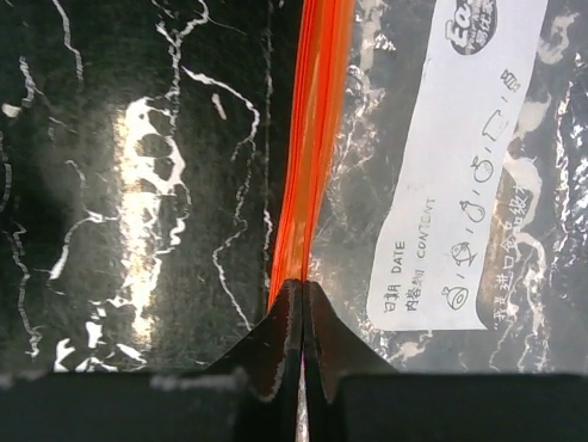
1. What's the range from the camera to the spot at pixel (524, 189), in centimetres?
22.1 cm
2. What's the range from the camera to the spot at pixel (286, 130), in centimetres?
21.3 cm
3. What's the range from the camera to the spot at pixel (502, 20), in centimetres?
20.2 cm
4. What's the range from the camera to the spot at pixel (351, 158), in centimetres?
21.6 cm
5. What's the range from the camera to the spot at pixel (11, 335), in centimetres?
23.5 cm
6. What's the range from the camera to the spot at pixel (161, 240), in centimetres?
22.4 cm
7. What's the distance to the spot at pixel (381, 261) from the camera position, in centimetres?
22.9 cm
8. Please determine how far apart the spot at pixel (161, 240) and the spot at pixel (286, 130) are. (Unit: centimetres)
7.9 cm
